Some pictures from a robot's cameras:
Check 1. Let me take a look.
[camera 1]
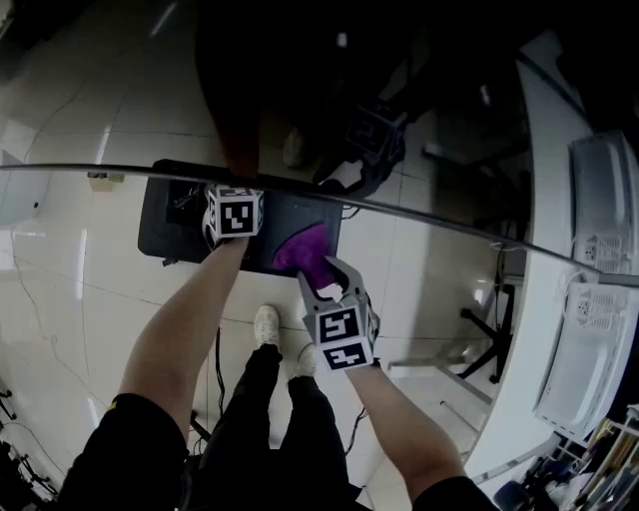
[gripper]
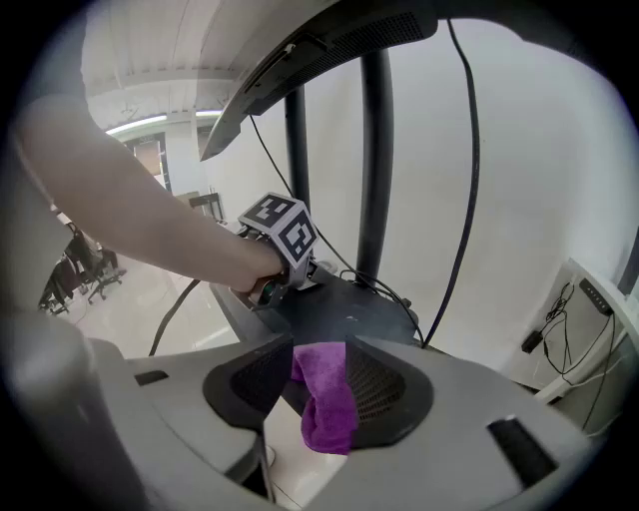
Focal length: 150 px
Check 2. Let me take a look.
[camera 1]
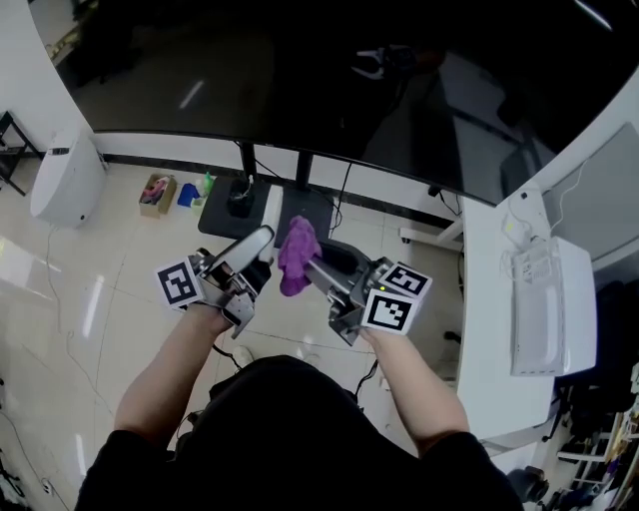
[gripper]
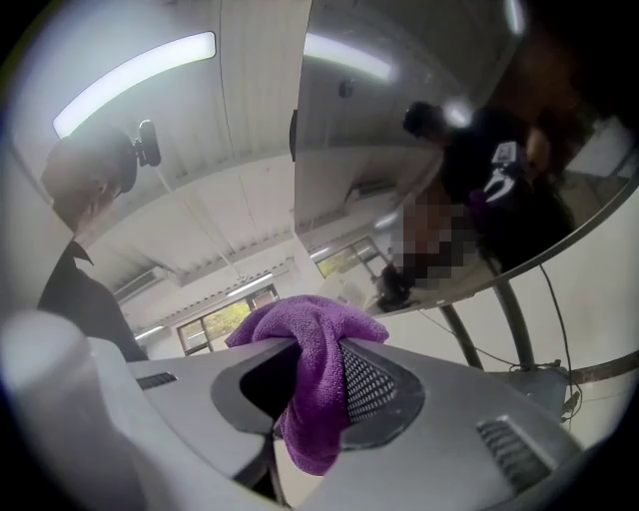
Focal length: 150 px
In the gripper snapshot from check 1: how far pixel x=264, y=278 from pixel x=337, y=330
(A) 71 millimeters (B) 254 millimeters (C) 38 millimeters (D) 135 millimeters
D
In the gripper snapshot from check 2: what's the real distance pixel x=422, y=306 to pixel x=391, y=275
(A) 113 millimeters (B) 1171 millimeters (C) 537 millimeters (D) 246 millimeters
A
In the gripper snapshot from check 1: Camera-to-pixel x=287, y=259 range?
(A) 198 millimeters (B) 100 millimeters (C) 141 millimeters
A
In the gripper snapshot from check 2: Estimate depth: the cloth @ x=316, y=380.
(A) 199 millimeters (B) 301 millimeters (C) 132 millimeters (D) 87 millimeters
D
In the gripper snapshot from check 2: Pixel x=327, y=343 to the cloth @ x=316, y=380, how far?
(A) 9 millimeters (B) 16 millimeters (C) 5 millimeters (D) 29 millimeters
D
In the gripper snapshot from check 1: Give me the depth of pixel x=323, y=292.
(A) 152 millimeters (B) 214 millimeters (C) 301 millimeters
C
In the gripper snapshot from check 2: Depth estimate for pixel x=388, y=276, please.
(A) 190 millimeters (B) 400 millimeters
B
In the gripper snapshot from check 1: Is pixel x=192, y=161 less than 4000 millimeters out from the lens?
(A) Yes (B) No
A
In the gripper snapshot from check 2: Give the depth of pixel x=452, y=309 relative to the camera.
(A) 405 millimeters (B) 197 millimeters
A
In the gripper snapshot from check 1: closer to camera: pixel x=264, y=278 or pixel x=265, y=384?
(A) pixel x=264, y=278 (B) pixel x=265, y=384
B
